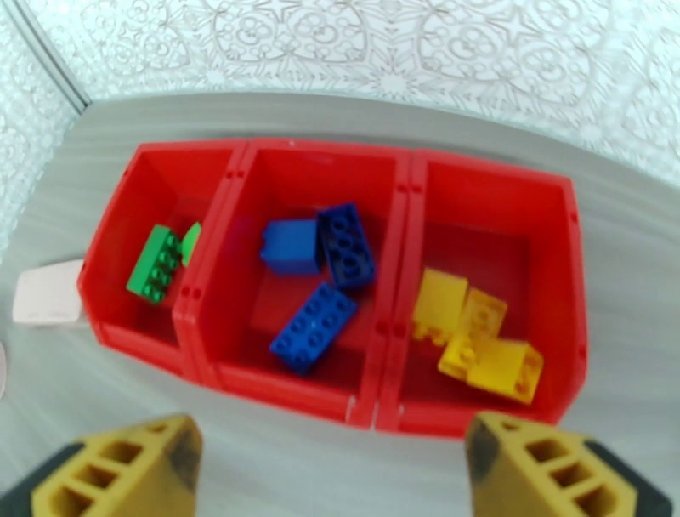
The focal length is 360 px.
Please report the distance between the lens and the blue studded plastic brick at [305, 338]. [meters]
0.243 m.
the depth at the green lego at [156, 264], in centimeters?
I'd say 27.7 cm.
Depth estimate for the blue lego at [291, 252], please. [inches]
About 10.1 in from the camera.
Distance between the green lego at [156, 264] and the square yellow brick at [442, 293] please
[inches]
Close to 9.1 in.
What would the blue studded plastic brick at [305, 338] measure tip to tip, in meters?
I'd guess 0.064 m.
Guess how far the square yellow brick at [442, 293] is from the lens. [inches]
About 9.1 in from the camera.
